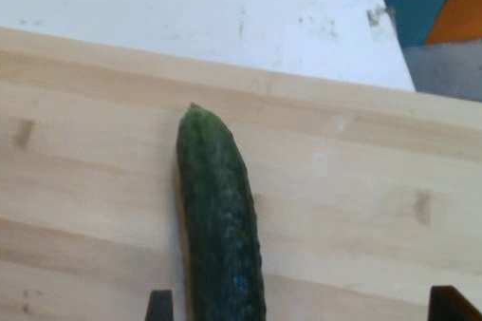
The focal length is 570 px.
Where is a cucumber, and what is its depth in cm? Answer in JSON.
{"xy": [227, 287], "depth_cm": 28.4}
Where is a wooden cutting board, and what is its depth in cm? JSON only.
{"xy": [50, 239], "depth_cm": 34.1}
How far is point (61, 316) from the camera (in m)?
0.32
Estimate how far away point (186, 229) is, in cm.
31.3
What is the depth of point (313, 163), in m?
0.36
